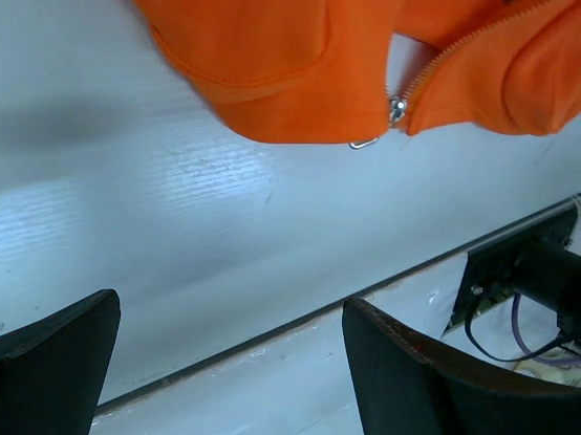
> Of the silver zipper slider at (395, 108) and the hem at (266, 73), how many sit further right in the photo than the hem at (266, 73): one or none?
one
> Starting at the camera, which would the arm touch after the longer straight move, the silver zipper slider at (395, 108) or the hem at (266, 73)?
the silver zipper slider
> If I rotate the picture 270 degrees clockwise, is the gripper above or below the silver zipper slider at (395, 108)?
below
